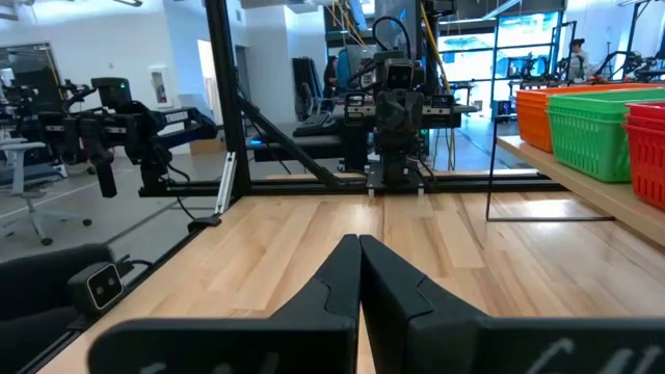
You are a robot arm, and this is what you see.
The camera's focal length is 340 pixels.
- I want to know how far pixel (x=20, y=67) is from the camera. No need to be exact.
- 420 centimeters.
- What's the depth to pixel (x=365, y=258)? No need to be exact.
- 9 centimeters.
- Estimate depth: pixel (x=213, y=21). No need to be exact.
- 69 centimeters.
